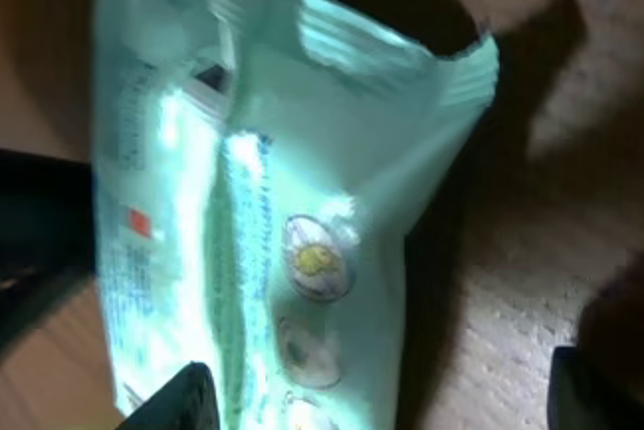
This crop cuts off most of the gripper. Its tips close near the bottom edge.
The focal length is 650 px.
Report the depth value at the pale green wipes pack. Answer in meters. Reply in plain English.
Depth: 0.108 metres.
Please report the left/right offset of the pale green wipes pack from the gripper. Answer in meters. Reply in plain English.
0.013 metres left, more or less.
